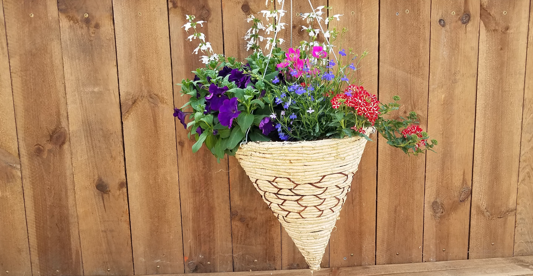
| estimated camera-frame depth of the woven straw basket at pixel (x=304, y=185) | 102.2 centimeters |
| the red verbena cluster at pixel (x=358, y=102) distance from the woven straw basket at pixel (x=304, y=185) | 22.4 centimeters |
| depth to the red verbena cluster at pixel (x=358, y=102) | 98.0 centimeters |
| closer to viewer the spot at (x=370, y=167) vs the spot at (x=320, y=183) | the spot at (x=320, y=183) |
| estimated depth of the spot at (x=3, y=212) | 140.7 centimeters |
